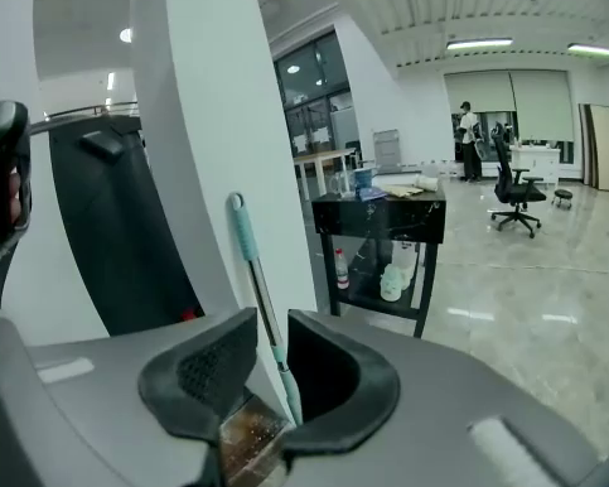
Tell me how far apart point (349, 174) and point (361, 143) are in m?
4.88

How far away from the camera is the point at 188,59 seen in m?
0.15

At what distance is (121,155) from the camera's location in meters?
0.36

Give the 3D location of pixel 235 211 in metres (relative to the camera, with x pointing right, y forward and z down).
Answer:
(-0.094, 0.245, -0.043)

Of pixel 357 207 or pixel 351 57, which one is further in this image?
pixel 351 57

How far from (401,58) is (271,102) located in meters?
5.01

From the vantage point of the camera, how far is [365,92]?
4.01m

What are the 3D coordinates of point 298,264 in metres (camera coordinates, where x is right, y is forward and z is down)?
(-0.013, 0.416, 0.045)

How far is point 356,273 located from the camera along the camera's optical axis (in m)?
1.13

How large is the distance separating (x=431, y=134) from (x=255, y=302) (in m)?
5.34

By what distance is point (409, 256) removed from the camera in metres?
0.87

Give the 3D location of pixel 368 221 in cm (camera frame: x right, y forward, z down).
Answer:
(23.9, 69.7, -7.8)

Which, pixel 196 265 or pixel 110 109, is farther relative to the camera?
pixel 110 109

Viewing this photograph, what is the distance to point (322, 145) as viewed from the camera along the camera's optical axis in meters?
5.71

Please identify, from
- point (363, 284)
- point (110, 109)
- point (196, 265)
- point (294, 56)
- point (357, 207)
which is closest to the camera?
point (196, 265)

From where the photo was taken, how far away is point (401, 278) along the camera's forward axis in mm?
870

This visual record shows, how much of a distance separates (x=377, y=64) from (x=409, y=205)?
5.37 m

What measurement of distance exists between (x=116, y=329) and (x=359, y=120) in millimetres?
5825

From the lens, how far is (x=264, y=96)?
0.27 m

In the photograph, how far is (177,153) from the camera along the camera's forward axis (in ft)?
0.70

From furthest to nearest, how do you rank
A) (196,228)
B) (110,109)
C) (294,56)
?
(294,56) → (110,109) → (196,228)

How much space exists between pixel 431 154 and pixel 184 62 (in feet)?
17.56

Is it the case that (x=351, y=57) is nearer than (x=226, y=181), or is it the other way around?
(x=226, y=181)
